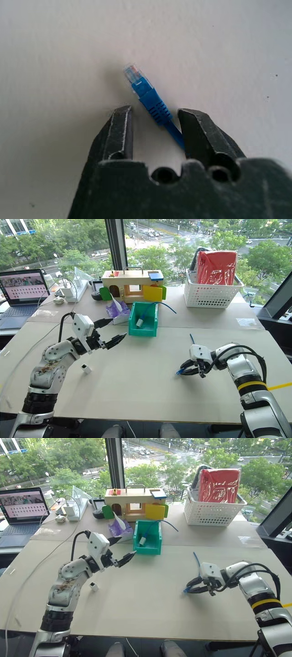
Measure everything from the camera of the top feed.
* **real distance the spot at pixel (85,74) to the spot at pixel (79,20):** 0.034 metres.
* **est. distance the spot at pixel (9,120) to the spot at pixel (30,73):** 0.030 metres.
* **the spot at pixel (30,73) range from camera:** 0.106 metres.
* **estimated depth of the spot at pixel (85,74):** 0.109 metres.
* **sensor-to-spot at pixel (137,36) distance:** 0.113 metres.
